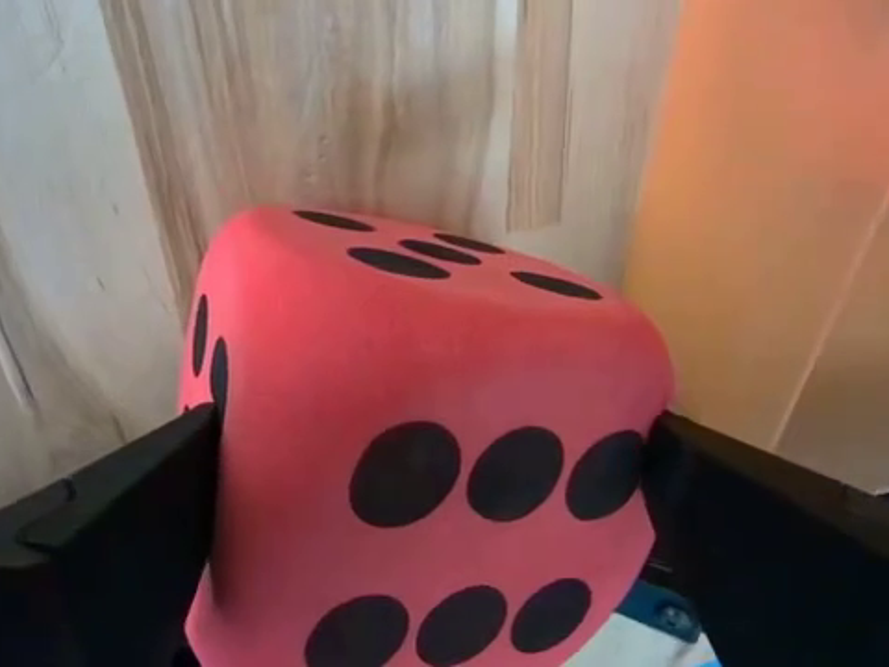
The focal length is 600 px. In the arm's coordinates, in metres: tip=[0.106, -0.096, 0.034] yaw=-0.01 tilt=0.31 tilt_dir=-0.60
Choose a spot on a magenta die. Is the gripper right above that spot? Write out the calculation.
Magenta die: at (417, 445)
Going straight down, the gripper lands at: (432, 442)
Offset right in the image ≈ -0.010 m
Offset up in the image ≈ 0.019 m
Image right, in the arm's axes = (cos(yaw), sin(yaw)) = (cos(-0.01), sin(-0.01)) = (1.000, -0.010)
Image up, in the arm's axes = (-sin(yaw), cos(yaw)) = (0.010, 1.000)
Move = offset right × image right + offset up × image up = -0.010 × (1.000, -0.010) + 0.019 × (0.010, 1.000) = (-0.010, 0.019) m
Goal = tip + move = (0.106, -0.096) + (-0.010, 0.019) = (0.096, -0.077) m
Distance to move = √((-0.010)² + 0.019²) = 0.021 m
Lined up (within 0.02 m)? 0.021 ≥ 0.02, so no
